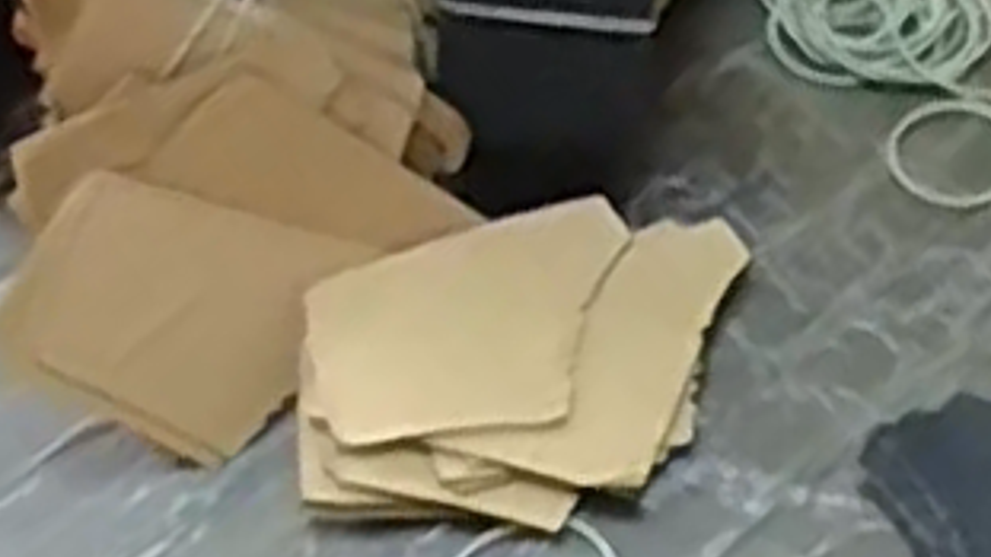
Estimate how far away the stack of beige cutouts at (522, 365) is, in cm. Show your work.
Opposite edges: (299, 365), (702, 365)
True span ≈ 11.1 cm
Span in pixels = 702 - 299 = 403 px
Focal length ≈ 1880 px
Depth = focal length * true span / span in pixels = 1880 * 11.1 / 403 = 51.8 cm
